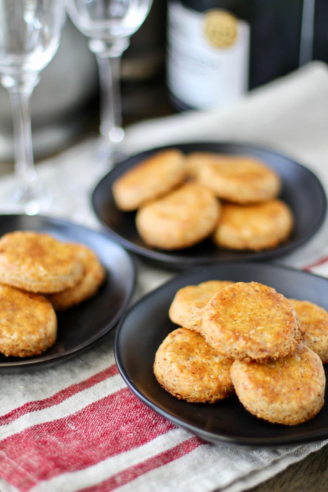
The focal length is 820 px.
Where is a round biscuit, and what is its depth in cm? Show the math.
Pixel: (251, 322)
Edge pixels: (202, 313), (302, 332)
Size in the image = √((302 - 202)² + (332 - 313)²) = 102 px
Physical size ≈ 5.0 cm
Distance = focal length · physical size / size in the image = 820 · 5.0 / 102 = 40.2 cm
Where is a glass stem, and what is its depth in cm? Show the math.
Pixel: (110, 86)
Edge pixels: (107, 41), (112, 150)
Size in the image = √((112 - 107)² + (150 - 41)²) = 109 px
Physical size ≈ 8.6 cm
Distance = focal length · physical size / size in the image = 820 · 8.6 / 109 = 64.7 cm
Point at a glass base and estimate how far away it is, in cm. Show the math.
Pixel: (29, 197)
Edge pixels: (8, 196), (50, 199)
Size in the image = √((50 - 8)² + (199 - 196)²) = 42 px
Physical size ≈ 3.1 cm
Distance = focal length · physical size / size in the image = 820 · 3.1 / 42 = 60.5 cm
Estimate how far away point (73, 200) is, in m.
0.607
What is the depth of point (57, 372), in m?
0.458
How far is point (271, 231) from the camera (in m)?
0.526
